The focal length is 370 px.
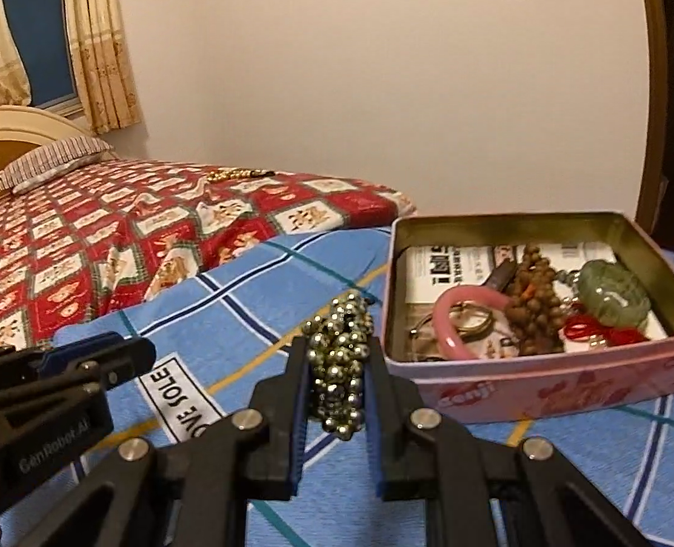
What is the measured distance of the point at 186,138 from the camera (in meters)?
2.15

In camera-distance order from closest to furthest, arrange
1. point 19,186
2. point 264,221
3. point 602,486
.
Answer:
point 602,486 → point 264,221 → point 19,186

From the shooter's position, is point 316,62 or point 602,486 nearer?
point 602,486

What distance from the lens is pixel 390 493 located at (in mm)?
65

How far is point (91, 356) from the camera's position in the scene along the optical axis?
0.14 m

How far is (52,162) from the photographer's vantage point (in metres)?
1.31

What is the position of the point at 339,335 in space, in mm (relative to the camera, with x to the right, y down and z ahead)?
(1, 19, 115)

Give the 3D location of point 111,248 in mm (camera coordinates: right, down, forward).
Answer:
(-271, -27, 389)

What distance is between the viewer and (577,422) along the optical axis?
16.0 centimetres

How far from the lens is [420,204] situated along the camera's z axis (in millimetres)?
1483

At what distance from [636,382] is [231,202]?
0.50 meters

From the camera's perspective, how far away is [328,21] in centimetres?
127.9

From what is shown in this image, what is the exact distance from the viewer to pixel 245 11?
148.3 cm

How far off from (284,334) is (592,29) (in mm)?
1225

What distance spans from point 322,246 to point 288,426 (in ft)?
0.88

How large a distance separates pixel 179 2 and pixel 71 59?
76.2cm

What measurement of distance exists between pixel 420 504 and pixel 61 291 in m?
0.41

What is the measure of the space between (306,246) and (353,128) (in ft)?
4.24

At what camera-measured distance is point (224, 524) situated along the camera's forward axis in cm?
4.8

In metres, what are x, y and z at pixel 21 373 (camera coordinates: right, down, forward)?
(-0.151, 0.051, 0.126)

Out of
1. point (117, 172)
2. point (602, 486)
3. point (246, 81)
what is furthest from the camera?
point (246, 81)

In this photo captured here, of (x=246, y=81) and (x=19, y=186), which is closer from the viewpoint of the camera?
(x=19, y=186)

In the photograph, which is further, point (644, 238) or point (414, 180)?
point (414, 180)
